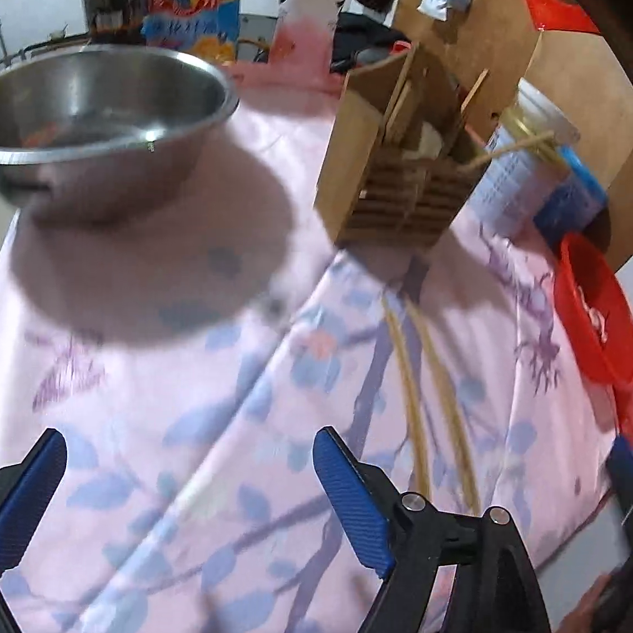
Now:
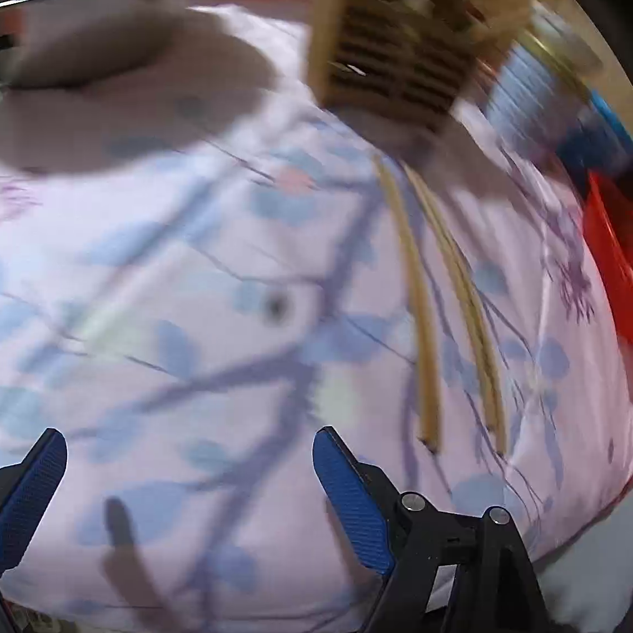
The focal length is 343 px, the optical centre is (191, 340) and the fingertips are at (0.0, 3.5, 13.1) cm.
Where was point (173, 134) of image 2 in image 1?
[215, 297]
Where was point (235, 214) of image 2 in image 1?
[282, 386]
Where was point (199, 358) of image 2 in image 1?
[270, 508]
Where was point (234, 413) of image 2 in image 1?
[297, 541]
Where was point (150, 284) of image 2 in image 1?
[228, 457]
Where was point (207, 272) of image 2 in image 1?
[268, 443]
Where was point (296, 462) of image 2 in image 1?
[340, 562]
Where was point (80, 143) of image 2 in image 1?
[127, 302]
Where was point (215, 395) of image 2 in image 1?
[284, 531]
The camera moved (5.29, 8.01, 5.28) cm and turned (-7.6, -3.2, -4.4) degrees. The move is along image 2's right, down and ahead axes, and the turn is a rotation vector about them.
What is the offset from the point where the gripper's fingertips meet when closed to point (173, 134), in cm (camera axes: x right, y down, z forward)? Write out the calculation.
Match in image 1: (215, 297)
Lens distortion: too large to triangulate
Depth ≈ 21.1 cm
Right of the camera ≈ -1.3 cm
Down from the camera ≈ -14.5 cm
From the fingertips = (right, down, depth) − fingertips = (-1.3, -14.5, 21.1) − (0.0, 3.5, 13.1) = (-1.3, -18.0, 8.0) cm
Would closing now pinch that exact spot? no
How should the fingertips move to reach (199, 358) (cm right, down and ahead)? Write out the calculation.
Match in image 1: (270, 508)
Lens distortion: too large to triangulate
Depth ≈ 16.1 cm
Right of the camera = (x − centre x) × depth / focal length = (199 − 191) × 16.1 / 343 = 0.4 cm
Down from the camera = (y − centre y) × depth / focal length = (358 − 340) × 16.1 / 343 = 0.8 cm
From the fingertips = (right, down, depth) − fingertips = (0.4, 0.8, 16.1) − (0.0, 3.5, 13.1) = (0.4, -2.7, 3.0) cm
Would closing now pinch that exact spot? no
